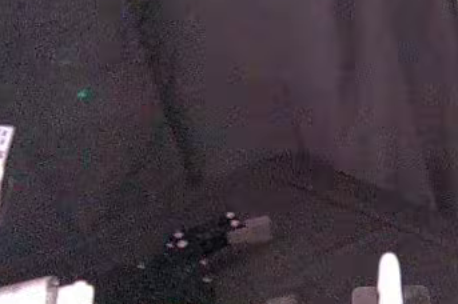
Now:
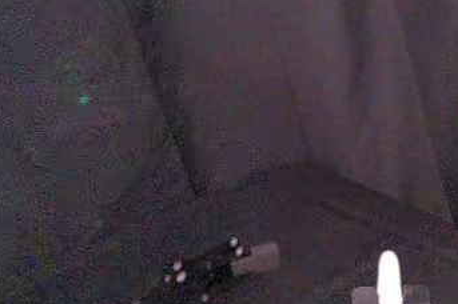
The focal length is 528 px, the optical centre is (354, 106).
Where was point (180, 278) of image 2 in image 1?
[181, 244]
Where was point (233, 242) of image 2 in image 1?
[228, 214]
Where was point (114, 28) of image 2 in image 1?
[115, 23]
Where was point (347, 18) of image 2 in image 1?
[339, 16]
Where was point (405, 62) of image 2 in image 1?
[393, 59]
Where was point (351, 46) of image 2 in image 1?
[342, 43]
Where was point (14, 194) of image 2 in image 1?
[18, 179]
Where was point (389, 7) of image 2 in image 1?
[378, 6]
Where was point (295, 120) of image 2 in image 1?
[288, 113]
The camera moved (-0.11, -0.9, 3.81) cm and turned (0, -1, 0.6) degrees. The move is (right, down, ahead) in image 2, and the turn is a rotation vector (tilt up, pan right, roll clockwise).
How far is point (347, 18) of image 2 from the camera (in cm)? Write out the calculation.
In image 1: (339, 16)
Lens distortion: small
Corrected for the turn = (339, 16) rotated by (0, 1, -0.6) degrees = (347, 16)
Shift in y = 16 − 18 = -2 px, too small to triangulate
Estimated depth ≈ 80.4 cm
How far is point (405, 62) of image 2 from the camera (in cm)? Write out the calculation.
In image 1: (393, 59)
Lens distortion: small
Corrected for the turn = (393, 59) rotated by (0, 1, -0.6) degrees = (402, 58)
Shift in y = 58 − 62 = -4 px, too small to triangulate
Estimated depth ≈ 84.3 cm
